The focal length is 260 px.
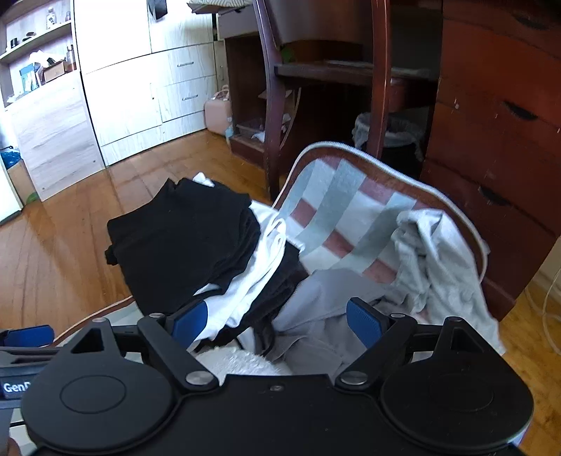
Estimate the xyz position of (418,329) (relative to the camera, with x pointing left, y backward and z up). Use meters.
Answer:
(-0.051, -0.080, -0.030)

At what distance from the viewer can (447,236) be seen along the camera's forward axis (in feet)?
1.35

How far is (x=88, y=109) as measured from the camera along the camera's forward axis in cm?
93.8

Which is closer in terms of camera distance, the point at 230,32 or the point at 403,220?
the point at 403,220

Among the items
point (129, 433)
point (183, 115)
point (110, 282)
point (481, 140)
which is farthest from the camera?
point (183, 115)

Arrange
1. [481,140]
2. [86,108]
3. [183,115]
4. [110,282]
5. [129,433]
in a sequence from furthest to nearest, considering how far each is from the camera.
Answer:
[183,115] > [86,108] > [110,282] > [481,140] > [129,433]

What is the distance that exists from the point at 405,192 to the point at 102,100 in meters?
1.38

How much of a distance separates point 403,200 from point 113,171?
1.38 meters

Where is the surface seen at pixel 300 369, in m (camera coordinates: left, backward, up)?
(-0.045, -0.434, -0.224)

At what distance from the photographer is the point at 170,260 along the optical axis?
1.325 ft

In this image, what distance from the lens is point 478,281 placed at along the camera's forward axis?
0.40m

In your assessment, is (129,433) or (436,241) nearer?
(129,433)

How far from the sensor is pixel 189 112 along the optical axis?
1311 mm

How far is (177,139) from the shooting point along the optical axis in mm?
1416

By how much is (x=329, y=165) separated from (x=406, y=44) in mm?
490

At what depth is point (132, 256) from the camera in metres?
0.43

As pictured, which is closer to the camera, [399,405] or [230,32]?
[399,405]

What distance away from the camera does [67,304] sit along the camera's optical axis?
22.01 inches

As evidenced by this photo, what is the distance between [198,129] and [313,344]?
57.73 inches

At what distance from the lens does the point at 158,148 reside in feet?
4.44

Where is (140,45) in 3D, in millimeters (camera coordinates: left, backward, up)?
(678, -890, 1002)

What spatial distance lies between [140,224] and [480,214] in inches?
27.75

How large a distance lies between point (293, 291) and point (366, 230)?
22.2 centimetres
